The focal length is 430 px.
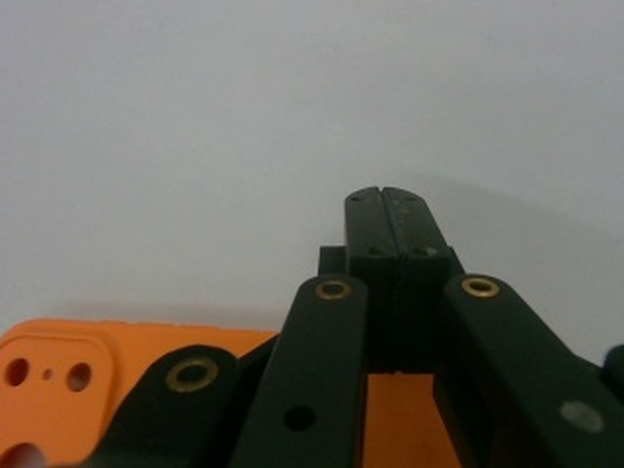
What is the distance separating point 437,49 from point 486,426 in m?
0.124

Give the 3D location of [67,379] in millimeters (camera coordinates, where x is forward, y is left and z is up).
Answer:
(123, 67, -40)

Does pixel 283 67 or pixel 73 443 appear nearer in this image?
pixel 73 443

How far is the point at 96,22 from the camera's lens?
0.195m

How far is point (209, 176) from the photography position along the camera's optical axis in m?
0.150

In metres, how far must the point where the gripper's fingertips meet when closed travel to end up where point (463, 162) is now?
0.042

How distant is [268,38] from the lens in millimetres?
165

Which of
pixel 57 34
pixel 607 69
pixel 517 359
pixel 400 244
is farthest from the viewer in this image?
pixel 57 34

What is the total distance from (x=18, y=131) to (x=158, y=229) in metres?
0.086

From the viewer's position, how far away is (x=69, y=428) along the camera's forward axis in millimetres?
118

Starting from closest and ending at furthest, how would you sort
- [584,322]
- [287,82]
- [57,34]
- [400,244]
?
1. [400,244]
2. [584,322]
3. [287,82]
4. [57,34]

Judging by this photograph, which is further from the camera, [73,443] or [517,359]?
[73,443]

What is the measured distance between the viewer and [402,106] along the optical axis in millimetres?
139

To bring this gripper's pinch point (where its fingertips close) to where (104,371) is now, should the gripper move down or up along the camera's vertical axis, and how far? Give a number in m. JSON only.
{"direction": "down", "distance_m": 0.031}

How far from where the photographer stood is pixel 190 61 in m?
0.172

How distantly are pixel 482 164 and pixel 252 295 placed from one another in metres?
0.080

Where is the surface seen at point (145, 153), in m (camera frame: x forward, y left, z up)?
(0.161, 0.060, 0.030)

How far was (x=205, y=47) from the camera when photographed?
17.2 centimetres

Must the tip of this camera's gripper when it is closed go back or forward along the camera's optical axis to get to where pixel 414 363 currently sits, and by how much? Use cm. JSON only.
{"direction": "back", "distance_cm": 3.0}

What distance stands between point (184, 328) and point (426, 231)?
0.066 meters

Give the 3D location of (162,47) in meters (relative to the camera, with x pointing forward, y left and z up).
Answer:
(0.179, 0.060, 0.076)

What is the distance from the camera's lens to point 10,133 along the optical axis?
0.183 metres

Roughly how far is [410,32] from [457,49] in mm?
19

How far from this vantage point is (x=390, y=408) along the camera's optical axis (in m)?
0.086

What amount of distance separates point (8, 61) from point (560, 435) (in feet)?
0.806

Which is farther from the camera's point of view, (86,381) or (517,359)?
(86,381)

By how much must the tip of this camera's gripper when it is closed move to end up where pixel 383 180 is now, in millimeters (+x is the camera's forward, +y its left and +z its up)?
(20, -3, 23)
